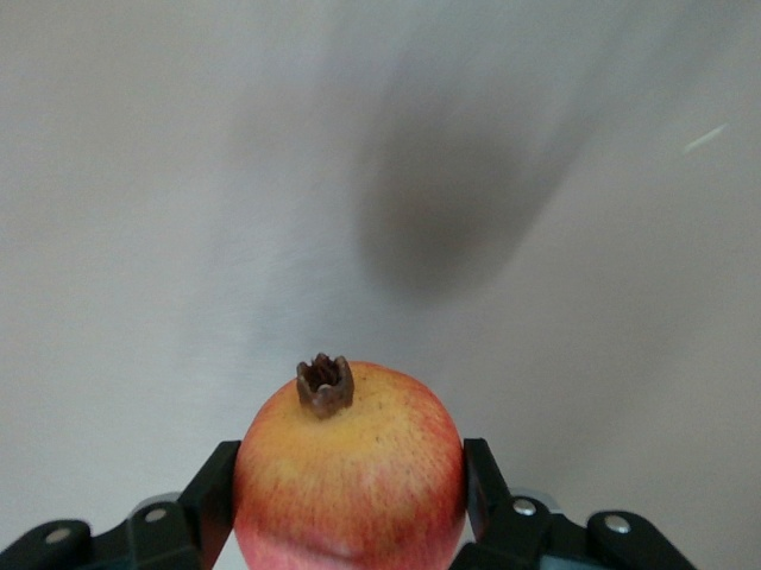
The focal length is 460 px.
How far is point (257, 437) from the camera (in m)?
0.14
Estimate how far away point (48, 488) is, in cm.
32.9
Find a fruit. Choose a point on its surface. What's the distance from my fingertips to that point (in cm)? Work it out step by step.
Where the fingertips would meet: pixel (353, 454), depth ≈ 16.4 cm
Fruit: pixel (350, 477), depth ≈ 11.9 cm
Forward = object depth - fingertip depth = 11.9 - 16.4 = -4.5 cm
Right of the fingertips ≈ 0.2 cm
Down from the fingertips ≈ -1.0 cm
Total distance = sqrt(forward^2 + right^2 + down^2) = sqrt((-4.5)^2 + 0.2^2 + (-1.0)^2) = 4.6 cm
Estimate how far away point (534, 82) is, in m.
0.19
